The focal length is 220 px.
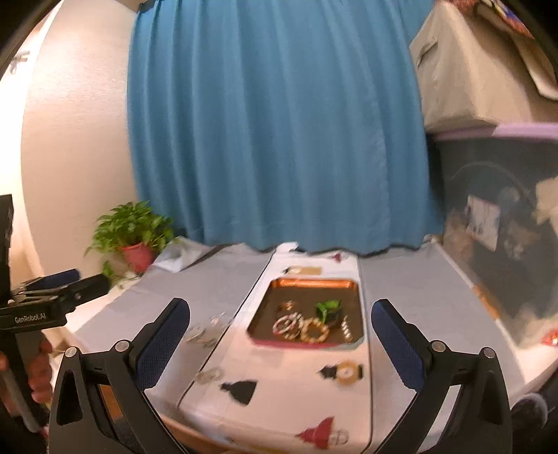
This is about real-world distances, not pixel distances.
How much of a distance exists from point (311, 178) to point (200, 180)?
1.452ft

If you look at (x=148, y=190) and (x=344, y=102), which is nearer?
(x=344, y=102)

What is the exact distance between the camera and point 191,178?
2.763 ft

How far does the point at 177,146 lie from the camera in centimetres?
76.6

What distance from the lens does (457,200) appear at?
1.676 feet

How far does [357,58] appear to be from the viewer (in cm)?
48.2

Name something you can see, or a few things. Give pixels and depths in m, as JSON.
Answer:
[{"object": "white printed runner", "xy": [296, 384], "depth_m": 0.313}, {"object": "orange-rimmed tray", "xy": [310, 283], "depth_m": 0.623}]

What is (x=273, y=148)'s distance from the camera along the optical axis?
29.72 inches

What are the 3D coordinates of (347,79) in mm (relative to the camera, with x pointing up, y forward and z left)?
(489, 516, -210)

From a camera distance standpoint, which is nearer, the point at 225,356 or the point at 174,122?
the point at 225,356

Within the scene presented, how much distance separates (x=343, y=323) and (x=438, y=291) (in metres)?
0.298

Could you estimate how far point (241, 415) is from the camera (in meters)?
0.258

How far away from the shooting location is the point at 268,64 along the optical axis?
620 mm

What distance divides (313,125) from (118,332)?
2.893ft

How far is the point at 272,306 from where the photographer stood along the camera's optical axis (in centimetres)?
54.8

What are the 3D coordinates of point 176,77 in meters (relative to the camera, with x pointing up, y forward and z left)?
(0.697, 0.667, 0.455)

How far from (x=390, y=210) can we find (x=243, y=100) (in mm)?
649

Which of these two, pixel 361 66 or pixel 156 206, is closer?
pixel 361 66
